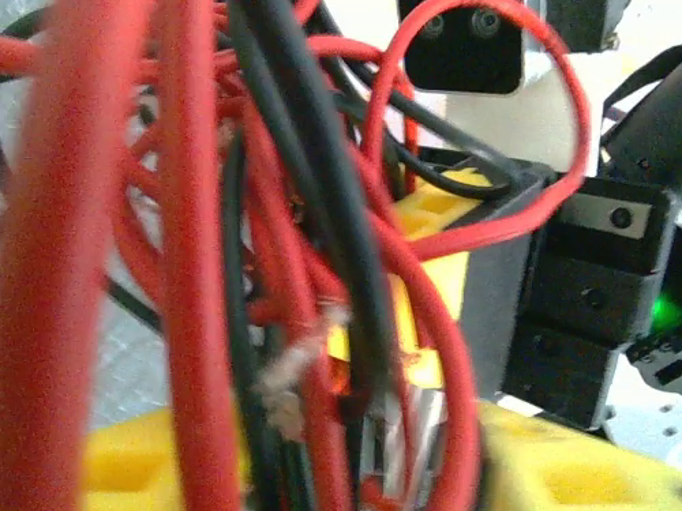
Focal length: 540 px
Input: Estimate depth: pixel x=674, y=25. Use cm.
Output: The camera is 52.9 cm from pixel x=674, y=25.
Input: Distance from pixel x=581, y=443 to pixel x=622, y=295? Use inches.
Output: Estimated: 3.1 in.
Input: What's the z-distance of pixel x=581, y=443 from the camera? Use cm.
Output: I'd estimate 7.5 cm.
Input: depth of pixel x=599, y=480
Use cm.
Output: It's roughly 7.3 cm from the lens.
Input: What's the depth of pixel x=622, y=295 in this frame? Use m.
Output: 0.140 m, roughly.
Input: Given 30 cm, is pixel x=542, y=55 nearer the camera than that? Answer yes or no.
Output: yes
